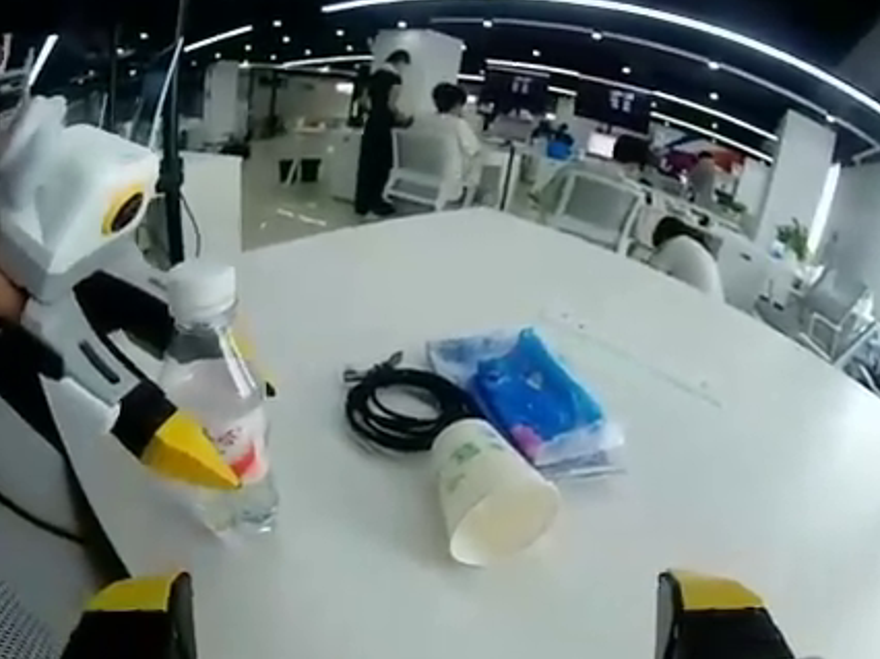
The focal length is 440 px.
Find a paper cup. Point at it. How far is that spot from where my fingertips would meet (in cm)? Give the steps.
Where the fingertips would meet: pixel (459, 569), depth: about 12.8 cm
Paper cup: pixel (496, 503), depth: about 24.2 cm
Forward = object depth - fingertip depth = 24.2 - 12.8 = 11.4 cm
Right of the fingertips: about 3.1 cm
Down from the fingertips: about 0.9 cm
Distance = sqrt(forward^2 + right^2 + down^2) = sqrt(11.4^2 + 3.1^2 + 0.9^2) = 11.8 cm
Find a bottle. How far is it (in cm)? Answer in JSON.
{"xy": [207, 379], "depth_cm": 18.0}
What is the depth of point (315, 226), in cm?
337.6
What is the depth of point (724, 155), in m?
3.803
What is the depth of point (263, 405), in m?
0.204
